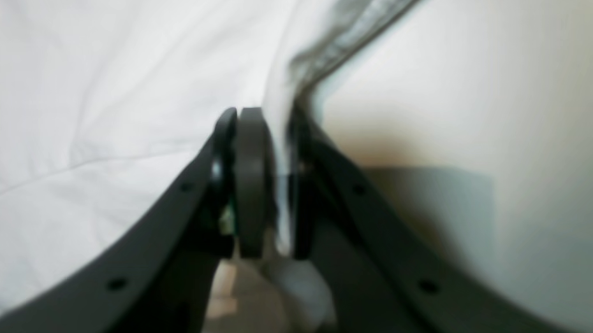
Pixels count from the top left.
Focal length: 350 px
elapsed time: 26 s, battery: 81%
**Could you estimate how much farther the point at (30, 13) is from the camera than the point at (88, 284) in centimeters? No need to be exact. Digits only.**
10

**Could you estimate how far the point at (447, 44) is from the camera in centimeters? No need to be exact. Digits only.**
12

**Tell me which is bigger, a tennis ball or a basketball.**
A basketball

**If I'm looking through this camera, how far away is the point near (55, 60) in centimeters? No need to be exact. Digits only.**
16

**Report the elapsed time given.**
26 seconds

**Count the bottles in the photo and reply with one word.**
Zero

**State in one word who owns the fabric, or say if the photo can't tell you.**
Unknown

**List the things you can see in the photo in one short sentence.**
Dark gripper fingers and white fabric on a pale surface are in view.

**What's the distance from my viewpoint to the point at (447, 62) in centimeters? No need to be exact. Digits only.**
12

